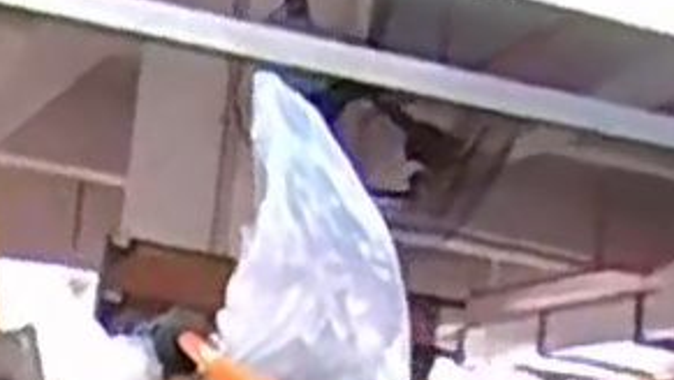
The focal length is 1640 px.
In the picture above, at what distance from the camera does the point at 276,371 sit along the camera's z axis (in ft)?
2.573

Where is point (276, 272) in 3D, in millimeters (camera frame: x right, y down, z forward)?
(-31, 43, 851)

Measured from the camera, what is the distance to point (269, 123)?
90.6 cm

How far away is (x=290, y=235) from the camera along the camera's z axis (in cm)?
85.2

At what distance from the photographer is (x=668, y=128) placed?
1.359 m

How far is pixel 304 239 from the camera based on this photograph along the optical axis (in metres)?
0.857

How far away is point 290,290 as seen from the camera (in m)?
0.850

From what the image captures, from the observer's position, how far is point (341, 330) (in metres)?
0.865

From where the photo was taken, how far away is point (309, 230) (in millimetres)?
860

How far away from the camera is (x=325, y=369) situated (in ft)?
2.631

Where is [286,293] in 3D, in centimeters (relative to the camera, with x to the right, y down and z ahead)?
(-2.6, 5.3, 84.8)
